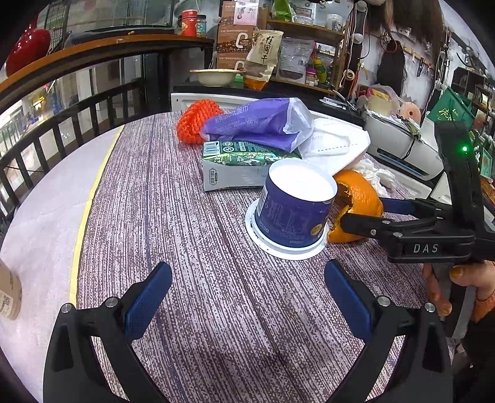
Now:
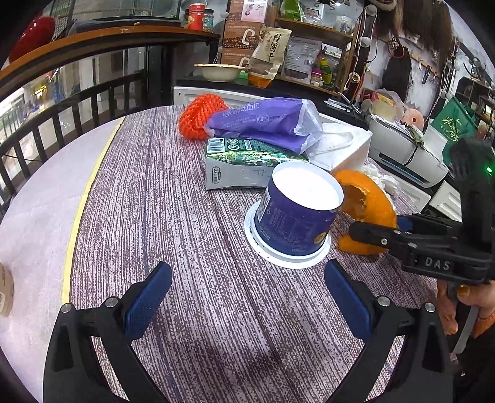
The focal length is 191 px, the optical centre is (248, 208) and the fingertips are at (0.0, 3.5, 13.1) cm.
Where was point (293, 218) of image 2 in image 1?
[289, 210]
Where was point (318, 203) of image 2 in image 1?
[313, 195]
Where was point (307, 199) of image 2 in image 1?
[302, 192]
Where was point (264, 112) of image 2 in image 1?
[253, 115]
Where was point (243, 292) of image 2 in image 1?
[241, 285]
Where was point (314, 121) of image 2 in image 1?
[302, 119]
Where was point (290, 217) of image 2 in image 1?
[286, 209]
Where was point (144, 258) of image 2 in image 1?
[147, 257]
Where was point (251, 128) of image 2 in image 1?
[242, 131]
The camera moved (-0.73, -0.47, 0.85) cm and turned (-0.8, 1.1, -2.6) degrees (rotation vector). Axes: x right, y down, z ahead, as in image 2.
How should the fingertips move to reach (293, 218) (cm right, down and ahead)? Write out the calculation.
In image 1: (289, 210)
Lens distortion: too large to triangulate
Estimated depth ~ 14.1 cm
Right of the camera = (x - centre x) * depth / focal length = (293 - 248) * 14.1 / 191 = 3.3 cm
Down from the camera = (y - centre y) * depth / focal length = (218 - 208) * 14.1 / 191 = 0.7 cm
Offset = (right, down, depth) - fingertips = (3.3, 0.7, 14.1) - (0.0, 3.5, 13.1) = (3.3, -2.8, 1.0) cm
Between the fingers? no
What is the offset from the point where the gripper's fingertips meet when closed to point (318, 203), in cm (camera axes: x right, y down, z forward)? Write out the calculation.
In image 1: (313, 195)
Lens distortion: too large to triangulate
Estimated depth ~ 13.3 cm
Right of the camera ~ 5.1 cm
Down from the camera ~ -0.3 cm
Offset = (right, down, depth) - fingertips = (5.1, -0.3, 13.3) - (0.0, 3.5, 13.1) = (5.1, -3.8, 0.2) cm
Between the fingers? no
